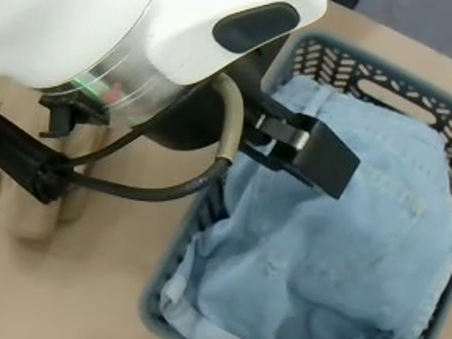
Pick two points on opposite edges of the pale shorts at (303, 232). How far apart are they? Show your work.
Physical size ≈ 18.9 cm
Edge pixels: (224, 196), (440, 296)
Apparent size = √((440 - 224)² + (296 - 196)²) = 238 px
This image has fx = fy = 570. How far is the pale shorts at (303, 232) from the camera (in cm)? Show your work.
Distance from the camera = focal length · physical size / apparent size = 570 · 18.9 / 238 = 45.3 cm
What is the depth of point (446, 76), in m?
0.649
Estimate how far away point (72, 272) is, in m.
0.538
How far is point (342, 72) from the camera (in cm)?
53.1
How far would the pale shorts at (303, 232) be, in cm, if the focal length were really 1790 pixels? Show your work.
Distance from the camera = focal length · physical size / apparent size = 1790 · 18.9 / 238 = 142.1 cm
